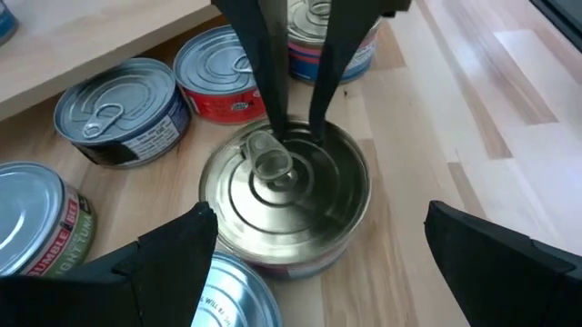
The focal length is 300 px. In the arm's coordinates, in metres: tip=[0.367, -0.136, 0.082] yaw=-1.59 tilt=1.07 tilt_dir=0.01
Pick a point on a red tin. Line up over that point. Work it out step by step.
Red tin: pixel (218, 86)
Going straight down, the gripper lands at: (319, 281)
Error right in the image ≈ -0.065 m
Error up in the image ≈ 0.125 m
Image right, in the arm's axes = (cos(yaw), sin(yaw)) = (cos(-1.59), sin(-1.59)) = (-0.019, -1.000)
Image up, in the arm's axes = (-sin(yaw), cos(yaw)) = (1.000, -0.019)
Move = error right × image right + error up × image up = -0.065 × (-0.019, -1.000) + 0.125 × (1.000, -0.019) = (0.126, 0.063) m
New position = tip + move = (0.367, -0.136) + (0.126, 0.063) = (0.493, -0.073) m
Length of the move = √(0.126² + 0.063²) = 0.141 m
Lined up before the move (within 0.02 m)? 0.141 ≥ 0.02, so no
